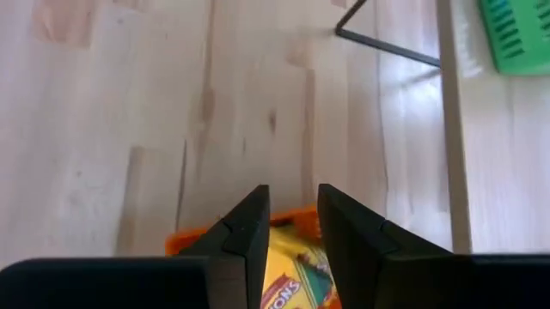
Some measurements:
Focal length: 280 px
[INFO] gripper advance to level with the green tray near <516, 18>: 0.108 m
[INFO] Tool tip up/down in camera frame to the green tray near <516, 18>: up
[INFO] lateral gap to the green tray near <516, 18>: right 0.150 m
